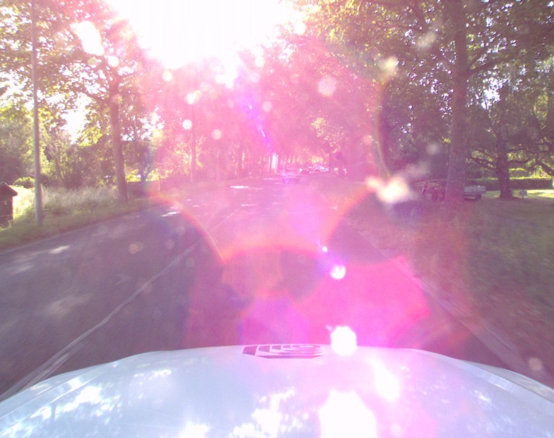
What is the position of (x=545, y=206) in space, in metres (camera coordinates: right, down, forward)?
(15.88, -0.80, 28.26)

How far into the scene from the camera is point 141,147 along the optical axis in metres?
51.4

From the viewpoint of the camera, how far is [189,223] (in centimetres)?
1392

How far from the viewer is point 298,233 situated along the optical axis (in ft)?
37.5

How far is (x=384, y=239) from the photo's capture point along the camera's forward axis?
9.68 metres

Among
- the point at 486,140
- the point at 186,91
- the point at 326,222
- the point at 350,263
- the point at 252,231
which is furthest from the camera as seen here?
the point at 486,140

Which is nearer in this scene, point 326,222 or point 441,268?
point 441,268

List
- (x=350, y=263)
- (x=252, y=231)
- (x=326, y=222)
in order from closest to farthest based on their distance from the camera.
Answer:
(x=350, y=263) < (x=252, y=231) < (x=326, y=222)

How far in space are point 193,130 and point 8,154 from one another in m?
49.3

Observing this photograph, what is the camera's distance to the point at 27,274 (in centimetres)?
744

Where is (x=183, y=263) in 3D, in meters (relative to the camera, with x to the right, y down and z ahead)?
(-1.56, 0.71, 8.03)

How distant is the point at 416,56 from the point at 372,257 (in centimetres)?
1386

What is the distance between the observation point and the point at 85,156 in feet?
167

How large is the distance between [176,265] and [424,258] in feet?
12.8

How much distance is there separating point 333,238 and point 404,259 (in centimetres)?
284

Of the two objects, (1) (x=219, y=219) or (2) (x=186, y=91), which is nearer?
(1) (x=219, y=219)

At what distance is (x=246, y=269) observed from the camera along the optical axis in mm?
7568

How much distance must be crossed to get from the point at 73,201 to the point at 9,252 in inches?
998

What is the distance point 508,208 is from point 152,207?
19895 millimetres

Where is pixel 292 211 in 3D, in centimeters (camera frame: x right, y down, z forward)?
(55, -28, 1725)

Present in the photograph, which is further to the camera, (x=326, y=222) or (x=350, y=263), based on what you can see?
(x=326, y=222)

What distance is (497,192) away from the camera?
136ft

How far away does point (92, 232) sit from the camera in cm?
1222
